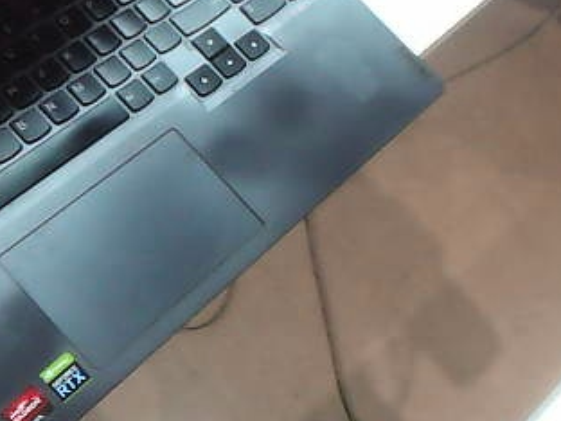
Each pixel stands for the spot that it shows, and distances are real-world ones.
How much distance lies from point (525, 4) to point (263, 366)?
0.923m

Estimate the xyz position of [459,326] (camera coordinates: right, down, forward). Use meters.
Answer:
(0.289, 0.188, 1.328)

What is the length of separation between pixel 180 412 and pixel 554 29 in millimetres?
1056

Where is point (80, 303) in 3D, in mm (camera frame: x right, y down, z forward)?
(-100, 46, 401)

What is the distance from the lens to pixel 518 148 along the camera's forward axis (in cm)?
149.8

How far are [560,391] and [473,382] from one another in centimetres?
83.8

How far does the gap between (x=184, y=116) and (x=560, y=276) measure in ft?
3.636

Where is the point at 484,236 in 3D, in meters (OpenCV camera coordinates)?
(0.348, 0.045, 1.406)

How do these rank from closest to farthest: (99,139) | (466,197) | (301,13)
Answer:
1. (99,139)
2. (301,13)
3. (466,197)

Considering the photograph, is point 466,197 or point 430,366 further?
point 466,197

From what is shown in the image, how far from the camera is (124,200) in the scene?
431 mm

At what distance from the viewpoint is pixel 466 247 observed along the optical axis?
1.388m

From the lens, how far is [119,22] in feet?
1.550

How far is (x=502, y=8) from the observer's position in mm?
1618

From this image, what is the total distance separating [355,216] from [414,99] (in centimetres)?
84.4

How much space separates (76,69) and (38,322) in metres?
0.146

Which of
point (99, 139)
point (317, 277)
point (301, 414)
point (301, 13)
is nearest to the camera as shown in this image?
point (99, 139)

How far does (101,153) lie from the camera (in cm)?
43.7

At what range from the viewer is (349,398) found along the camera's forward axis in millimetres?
1229

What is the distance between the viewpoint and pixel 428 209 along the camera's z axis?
139.6 cm

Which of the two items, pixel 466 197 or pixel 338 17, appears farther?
pixel 466 197

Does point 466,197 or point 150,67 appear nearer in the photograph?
point 150,67

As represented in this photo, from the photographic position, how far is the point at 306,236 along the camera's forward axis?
131.2cm
